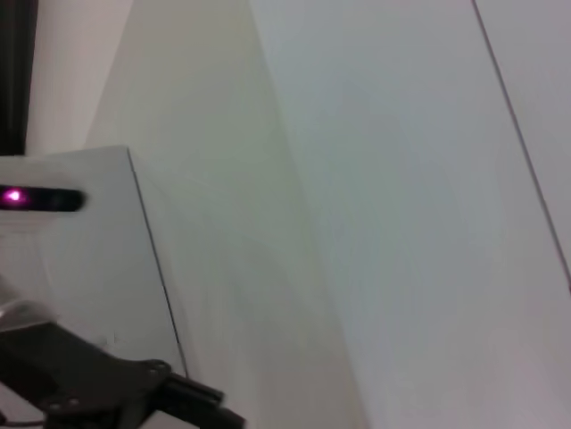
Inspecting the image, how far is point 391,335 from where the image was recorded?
2.342 feet

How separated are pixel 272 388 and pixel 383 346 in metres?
0.53

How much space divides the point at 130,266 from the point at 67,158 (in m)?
0.45

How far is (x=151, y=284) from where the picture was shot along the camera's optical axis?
1.82 meters

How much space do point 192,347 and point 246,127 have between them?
0.81 m

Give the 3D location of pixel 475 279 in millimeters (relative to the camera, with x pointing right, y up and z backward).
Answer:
(192, -66, -568)

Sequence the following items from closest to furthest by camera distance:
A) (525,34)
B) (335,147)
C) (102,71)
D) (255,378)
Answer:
1. (525,34)
2. (335,147)
3. (255,378)
4. (102,71)

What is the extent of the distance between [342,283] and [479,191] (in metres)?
0.29

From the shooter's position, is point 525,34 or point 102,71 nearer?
point 525,34

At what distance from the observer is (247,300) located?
123.6 centimetres

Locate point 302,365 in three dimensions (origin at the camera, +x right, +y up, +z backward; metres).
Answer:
(0.022, -0.291, -1.057)

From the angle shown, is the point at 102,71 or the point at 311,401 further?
the point at 102,71

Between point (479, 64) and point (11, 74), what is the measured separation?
3135 mm

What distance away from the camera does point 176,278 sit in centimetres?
165.7

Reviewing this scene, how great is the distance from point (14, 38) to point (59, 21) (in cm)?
58.8

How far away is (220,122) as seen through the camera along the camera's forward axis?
1.22m

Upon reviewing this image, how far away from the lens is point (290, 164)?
989mm

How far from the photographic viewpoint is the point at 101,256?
1.82 metres

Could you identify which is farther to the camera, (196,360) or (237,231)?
(196,360)

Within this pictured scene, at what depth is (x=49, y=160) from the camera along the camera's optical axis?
1876mm

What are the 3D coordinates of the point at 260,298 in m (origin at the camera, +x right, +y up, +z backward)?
(-0.066, -0.178, -1.173)

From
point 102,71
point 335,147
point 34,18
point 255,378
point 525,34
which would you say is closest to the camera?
point 525,34

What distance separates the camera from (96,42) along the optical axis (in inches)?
77.30
